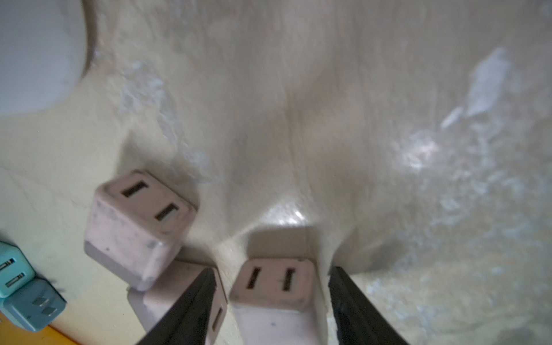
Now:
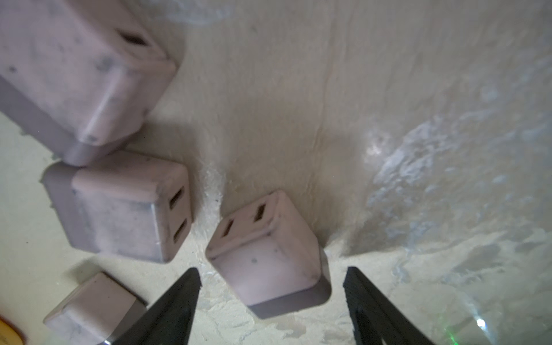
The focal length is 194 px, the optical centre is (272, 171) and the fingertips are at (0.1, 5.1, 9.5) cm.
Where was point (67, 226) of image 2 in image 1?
[143, 325]
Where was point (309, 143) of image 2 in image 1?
[303, 240]
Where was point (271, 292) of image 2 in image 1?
out of view
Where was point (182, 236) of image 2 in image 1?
[219, 322]
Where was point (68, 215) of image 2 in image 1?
[143, 318]
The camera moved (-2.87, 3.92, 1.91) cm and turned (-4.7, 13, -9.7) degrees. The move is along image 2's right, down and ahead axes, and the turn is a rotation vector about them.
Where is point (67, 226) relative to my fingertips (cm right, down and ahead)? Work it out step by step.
In image 1: (143, 325)
Lens distortion: small, but non-square pixels can throw off triangulation
Depth ≈ 8.1 cm
Right of the camera = (x - centre x) × depth / focal length = (67 - 272) × 8.1 / 194 = -8.6 cm
Down from the camera = (y - centre y) × depth / focal length = (226 - 171) × 8.1 / 194 = 2.3 cm
From the fingertips = (right, down, depth) - fingertips = (-8.6, 2.3, 8.1) - (0.1, 5.1, 9.5) = (-8.7, -2.8, -1.4) cm
Would the fingertips close on that exact spot? no
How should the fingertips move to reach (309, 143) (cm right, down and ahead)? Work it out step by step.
In image 1: (303, 240)
Lens distortion: small, but non-square pixels can throw off triangulation
Depth ≈ 8.2 cm
Right of the camera = (x - centre x) × depth / focal length = (309 - 272) × 8.2 / 194 = 1.6 cm
Down from the camera = (y - centre y) × depth / focal length = (143 - 171) × 8.2 / 194 = -1.2 cm
From the fingertips = (right, down, depth) - fingertips = (1.6, -1.2, 8.2) - (0.1, 5.1, 9.5) = (1.5, -6.3, -1.3) cm
Would the fingertips close on that exact spot? no
